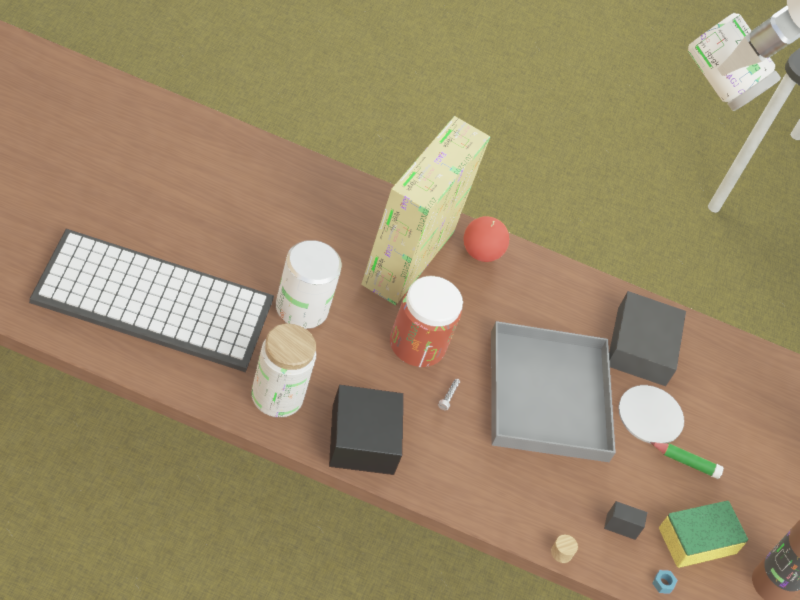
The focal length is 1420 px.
Camera distance of the surface at (x=280, y=331) (metres)? Round it. Leave out the unit. Answer: 1.8
Depth to the jar at (x=284, y=370), please. Report lengths in metres. Round it. Leave out the unit. Answer: 1.8
From where this photo was taken, how far away is the tray at (x=551, y=392) (metres)? Round it. Leave out the unit. Answer: 2.0
